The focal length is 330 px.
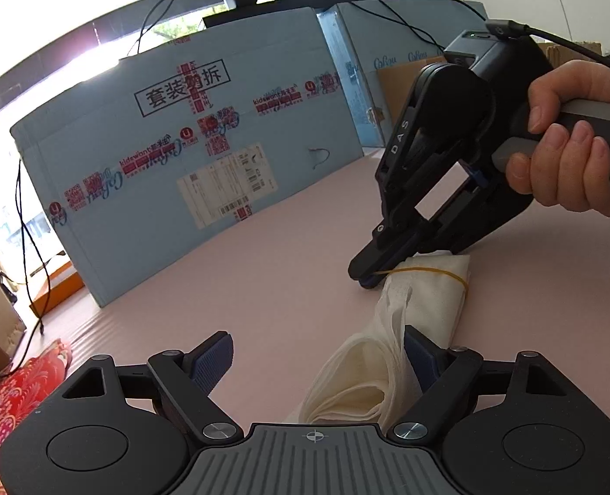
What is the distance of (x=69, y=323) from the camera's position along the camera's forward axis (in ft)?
1.24

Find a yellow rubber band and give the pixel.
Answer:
(429,269)

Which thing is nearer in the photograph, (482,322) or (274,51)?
(482,322)

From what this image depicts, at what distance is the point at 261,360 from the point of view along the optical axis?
199 mm

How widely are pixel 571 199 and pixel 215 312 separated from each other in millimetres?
271

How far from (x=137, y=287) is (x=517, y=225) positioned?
43.2cm

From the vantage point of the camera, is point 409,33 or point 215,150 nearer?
point 215,150

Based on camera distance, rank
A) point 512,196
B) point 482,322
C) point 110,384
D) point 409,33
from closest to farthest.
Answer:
point 110,384
point 482,322
point 512,196
point 409,33

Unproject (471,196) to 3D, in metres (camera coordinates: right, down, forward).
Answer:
(0.108, -0.034, 0.190)

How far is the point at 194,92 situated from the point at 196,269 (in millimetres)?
233

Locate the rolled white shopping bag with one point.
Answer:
(408, 314)

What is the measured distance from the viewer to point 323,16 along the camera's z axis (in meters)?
0.47

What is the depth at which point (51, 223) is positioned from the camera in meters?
0.32

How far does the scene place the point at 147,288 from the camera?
0.38 metres

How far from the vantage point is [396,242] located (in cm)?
20.5

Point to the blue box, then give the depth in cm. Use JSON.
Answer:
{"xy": [194, 166], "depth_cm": 40.7}

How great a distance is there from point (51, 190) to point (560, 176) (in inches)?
19.13

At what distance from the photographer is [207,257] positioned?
1.274ft

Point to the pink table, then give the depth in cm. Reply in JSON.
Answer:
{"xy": [272, 287], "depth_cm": 27.4}

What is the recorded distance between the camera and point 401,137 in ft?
0.56

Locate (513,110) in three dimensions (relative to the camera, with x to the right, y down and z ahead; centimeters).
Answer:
(11.8, -7.9, 14.6)
